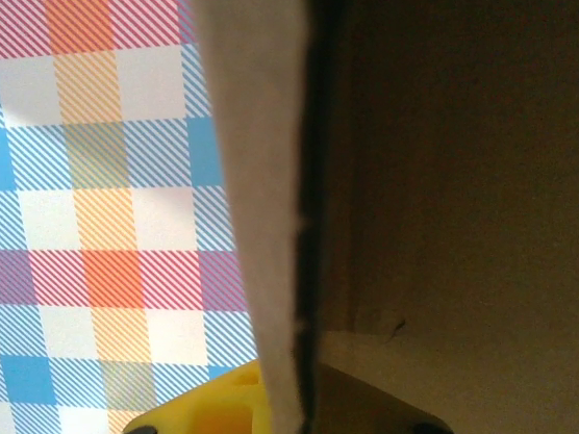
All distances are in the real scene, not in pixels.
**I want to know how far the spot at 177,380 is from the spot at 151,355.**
5.4 centimeters

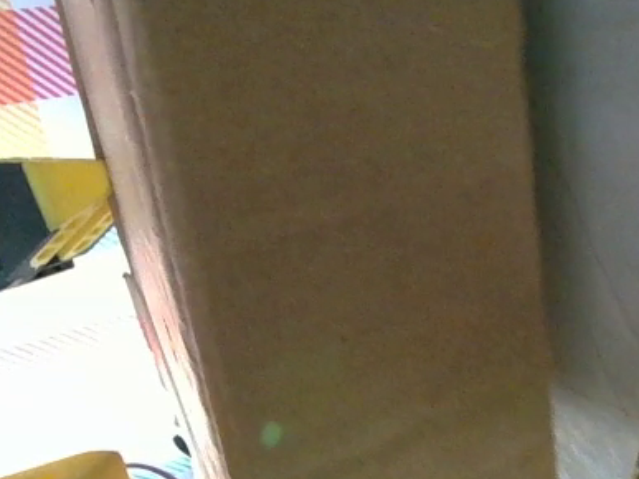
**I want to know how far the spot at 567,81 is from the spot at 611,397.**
5.3 centimeters

